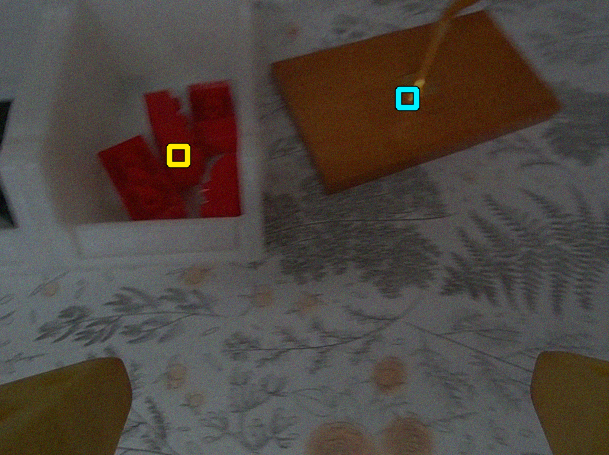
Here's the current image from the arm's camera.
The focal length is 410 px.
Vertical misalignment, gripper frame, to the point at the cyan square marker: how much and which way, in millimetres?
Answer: 25 mm up
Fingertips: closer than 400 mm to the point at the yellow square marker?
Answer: Yes
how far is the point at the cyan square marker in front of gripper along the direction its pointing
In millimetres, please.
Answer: 262 mm
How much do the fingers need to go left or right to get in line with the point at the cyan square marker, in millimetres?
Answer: 65 mm right
